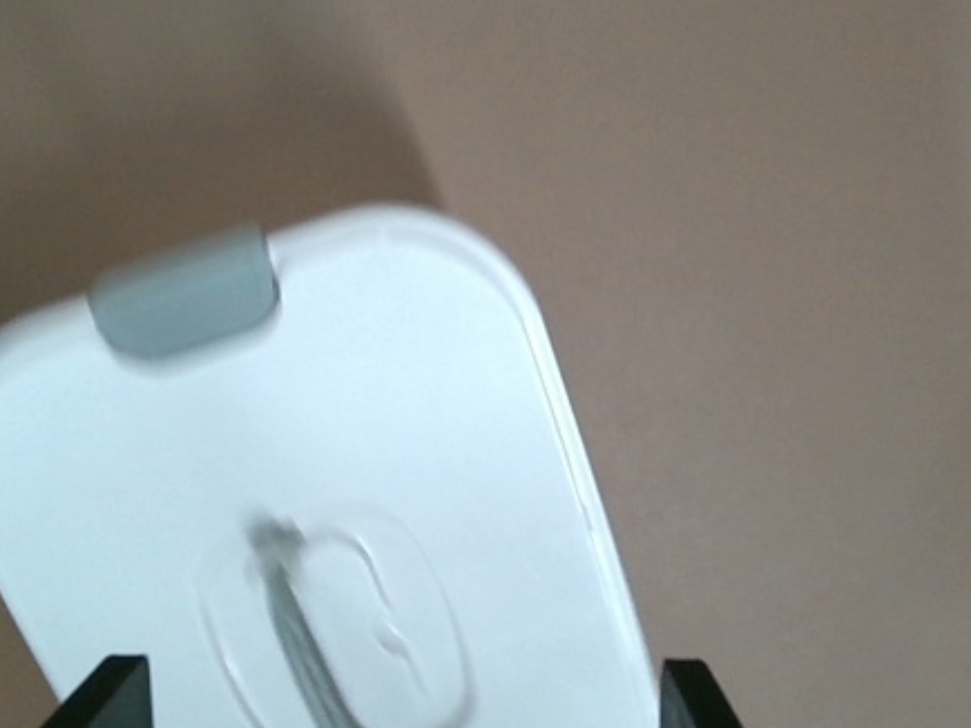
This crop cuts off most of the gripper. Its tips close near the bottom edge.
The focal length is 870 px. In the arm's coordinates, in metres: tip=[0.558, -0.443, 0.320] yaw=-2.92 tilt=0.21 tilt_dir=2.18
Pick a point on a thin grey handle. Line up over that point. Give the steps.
Thin grey handle: pixel (277, 541)
Spot straight below the gripper: (395, 421)
Offset right in the image ≈ -0.047 m
Offset up in the image ≈ -0.047 m
Image right, in the arm's axes = (cos(yaw), sin(yaw)) = (cos(-2.92), sin(-2.92)) = (-0.976, -0.220)
Image up, in the arm's axes = (-sin(yaw), cos(yaw)) = (0.220, -0.976)
Move = offset right * image right + offset up * image up = -0.047 * (-0.976, -0.220) + (-0.047) * (0.220, -0.976) = (0.036, 0.056) m
Target = tip + move = (0.558, -0.443) + (0.036, 0.056) = (0.594, -0.387) m
Distance to move = sqrt(0.036^2 + 0.056^2) = 0.067 m
Lined up before moving (within 0.02 m)? 0.067 >= 0.02, so no
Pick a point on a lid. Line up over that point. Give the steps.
Lid: pixel (282, 470)
Spot straight below the gripper: (395, 421)
Offset right in the image ≈ -0.044 m
Offset up in the image ≈ -0.017 m
Image right, in the arm's axes = (cos(yaw), sin(yaw)) = (cos(-2.92), sin(-2.92)) = (-0.976, -0.220)
Image up, in the arm's axes = (-sin(yaw), cos(yaw)) = (0.220, -0.976)
Move = offset right * image right + offset up * image up = -0.044 * (-0.976, -0.220) + (-0.017) * (0.220, -0.976) = (0.039, 0.026) m
Target = tip + move = (0.558, -0.443) + (0.039, 0.026) = (0.597, -0.417) m
Distance to move = sqrt(0.039^2 + 0.026^2) = 0.047 m
Lined up before moving (within 0.02 m)? 0.047 >= 0.02, so no
